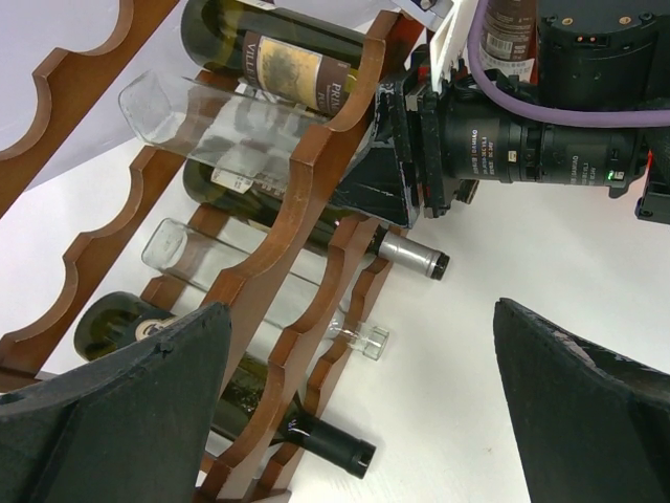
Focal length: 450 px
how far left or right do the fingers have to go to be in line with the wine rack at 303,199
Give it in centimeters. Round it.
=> 3 cm left
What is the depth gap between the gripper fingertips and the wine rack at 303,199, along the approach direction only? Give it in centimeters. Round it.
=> 10 cm
